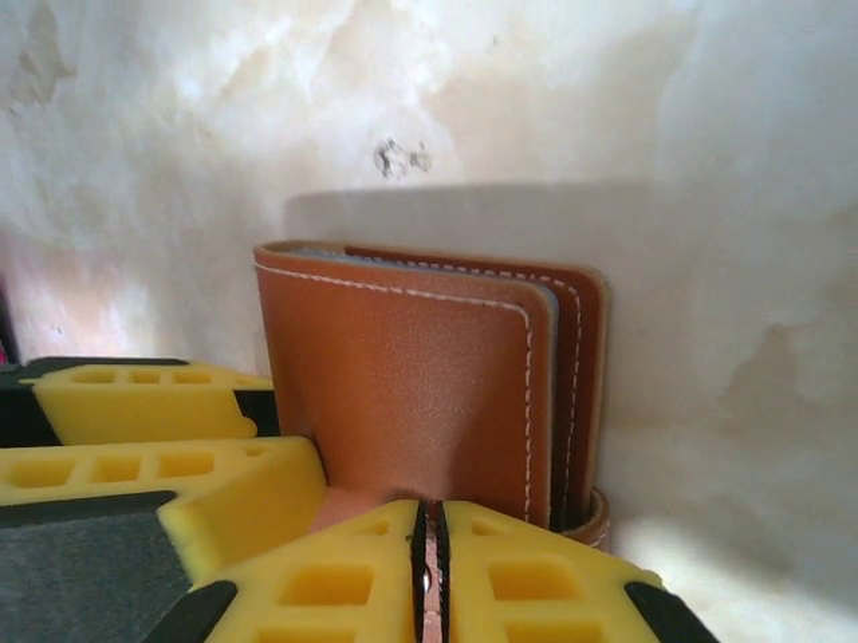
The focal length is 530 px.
- finger alignment to the card holder at (402, 382) (centimetres; count right and up as positive): -1, 2
- distance from camera to the card holder at (402, 382) (centimetres): 9
